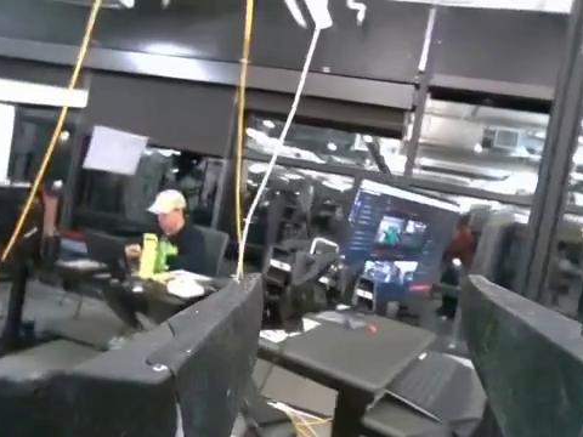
Is the camera more than 3.9 meters away from the point at (40,267)? Nope.
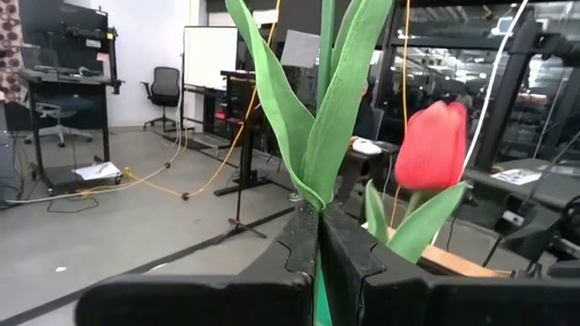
Is the camera more than 5 meters away from the point at (279,177)? Nope.
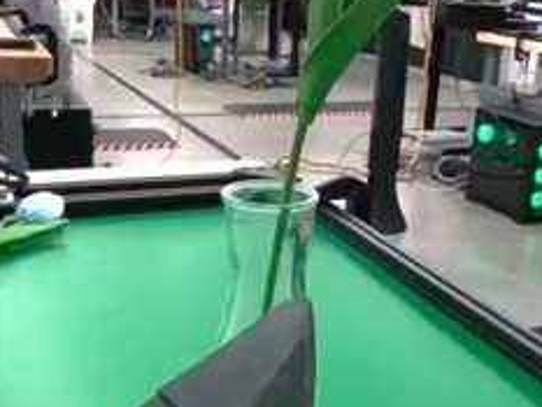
Is the camera more than 1 meter away from the point at (540,254)? Yep.
